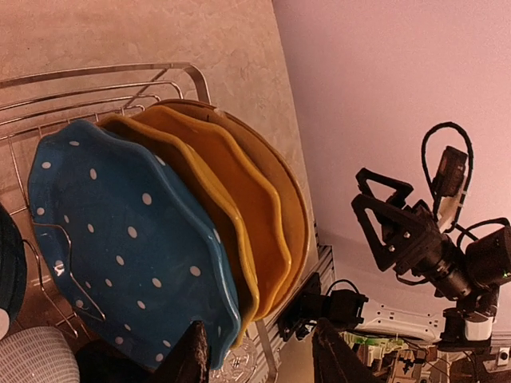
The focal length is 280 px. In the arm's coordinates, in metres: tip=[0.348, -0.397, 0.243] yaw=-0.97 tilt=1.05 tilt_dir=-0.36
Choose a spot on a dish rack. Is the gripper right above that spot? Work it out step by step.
Dish rack: at (40, 104)
Where the gripper would land: (81, 265)
Error right in the image: about -0.035 m
Error up in the image: about 0.147 m
Image right, in the arm's axes = (cos(yaw), sin(yaw)) = (cos(-0.97), sin(-0.97)) = (0.565, -0.825)
Image up, in the arm's axes = (-sin(yaw), cos(yaw)) = (0.825, 0.565)
Move = error right * image right + error up * image up = -0.035 * (0.565, -0.825) + 0.147 * (0.825, 0.565) = (0.101, 0.112) m
Goal = tip + move = (0.348, -0.397) + (0.101, 0.112) = (0.449, -0.285) m
Length of the move = sqrt(0.101^2 + 0.112^2) = 0.151 m
Lined up (within 0.02 m)? 0.151 >= 0.02, so no
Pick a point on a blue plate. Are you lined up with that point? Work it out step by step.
Blue plate: at (149, 258)
Where the gripper would land: (81, 265)
Error right in the image: about 0.017 m
Error up in the image: about 0.016 m
Image right, in the arm's axes = (cos(yaw), sin(yaw)) = (cos(-0.97), sin(-0.97)) = (0.565, -0.825)
Image up, in the arm's axes = (-sin(yaw), cos(yaw)) = (0.825, 0.565)
Move = error right * image right + error up * image up = 0.017 * (0.565, -0.825) + 0.016 * (0.825, 0.565) = (0.023, -0.005) m
Goal = tip + move = (0.348, -0.397) + (0.023, -0.005) = (0.371, -0.402) m
Length of the move = sqrt(0.023^2 + (-0.005)^2) = 0.024 m
Lined up (within 0.02 m)? 0.024 >= 0.02, so no
